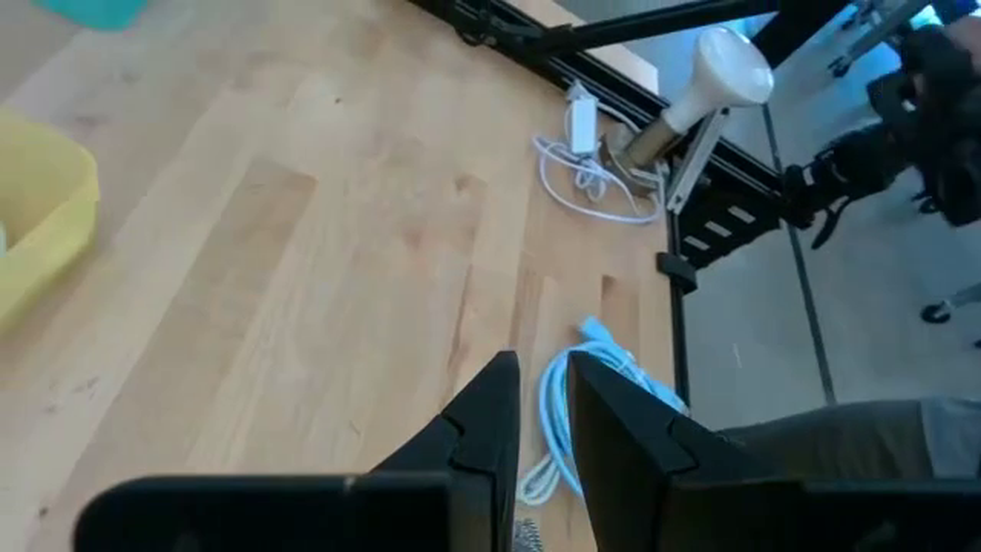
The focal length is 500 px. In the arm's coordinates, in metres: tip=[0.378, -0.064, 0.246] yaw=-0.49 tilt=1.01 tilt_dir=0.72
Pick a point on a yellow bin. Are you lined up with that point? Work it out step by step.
Yellow bin: at (49, 183)
Going straight down, the gripper lands at: (314, 507)
Gap right in the picture ~ -0.179 m
Gap up in the picture ~ 0.151 m
Picture right, in the arm's axes = (cos(yaw), sin(yaw)) = (cos(-0.49), sin(-0.49)) = (0.882, -0.471)
Picture up, in the arm's axes = (-sin(yaw), cos(yaw)) = (0.471, 0.882)
Move = gap right * picture right + gap up * picture up = -0.179 * (0.882, -0.471) + 0.151 * (0.471, 0.882) = (-0.087, 0.217) m
New position = tip + move = (0.378, -0.064) + (-0.087, 0.217) = (0.291, 0.153) m
Distance to move = sqrt((-0.087)**2 + 0.217**2) = 0.234 m
Lined up (within 0.02 m)? 0.234 >= 0.02, so no
